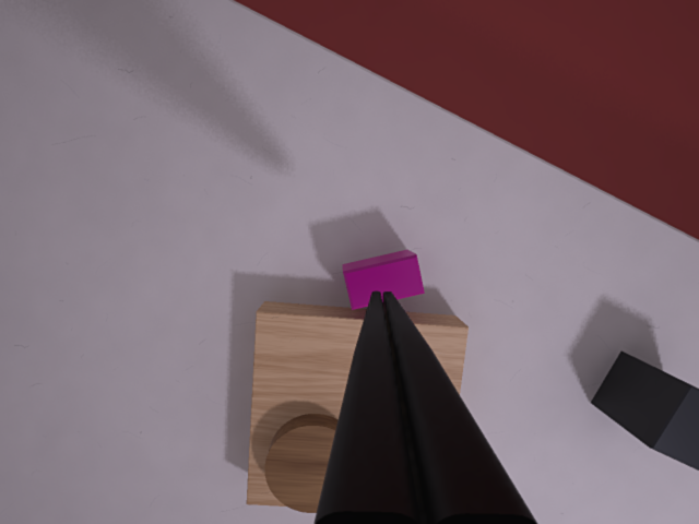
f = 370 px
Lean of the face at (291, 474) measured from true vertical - 90°
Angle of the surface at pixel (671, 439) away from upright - 90°
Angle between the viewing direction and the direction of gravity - 8°
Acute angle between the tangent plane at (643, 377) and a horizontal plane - 90°
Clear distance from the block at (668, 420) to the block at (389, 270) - 5.4 in
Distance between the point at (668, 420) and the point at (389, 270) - 6.4 in
